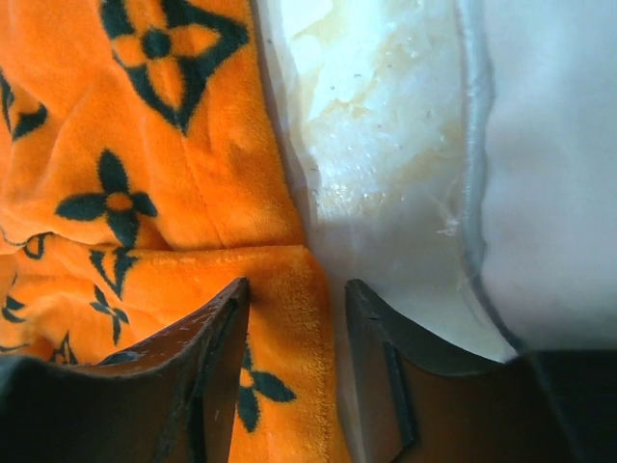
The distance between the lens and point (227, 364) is 4.3 inches.
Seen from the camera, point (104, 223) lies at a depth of 7.3 inches.
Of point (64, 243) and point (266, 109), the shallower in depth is point (266, 109).
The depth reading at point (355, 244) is 5.7 inches.
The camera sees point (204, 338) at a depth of 3.6 inches.
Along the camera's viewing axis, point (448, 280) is 5.0 inches out.
